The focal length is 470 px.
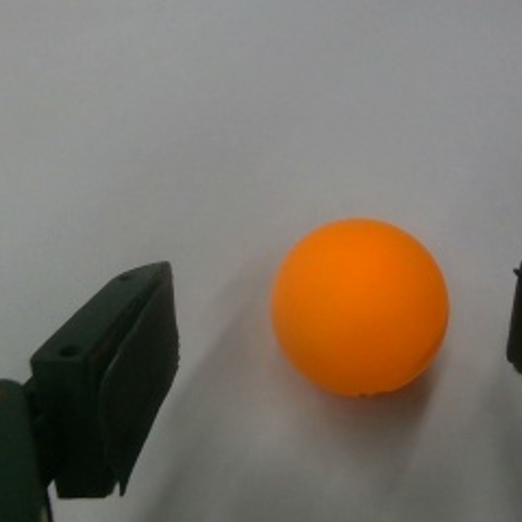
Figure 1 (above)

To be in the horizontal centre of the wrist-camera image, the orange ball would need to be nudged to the left.
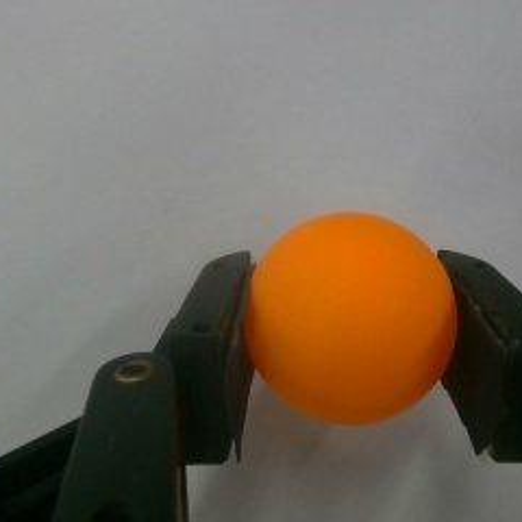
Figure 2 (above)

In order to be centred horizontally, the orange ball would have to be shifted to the left.
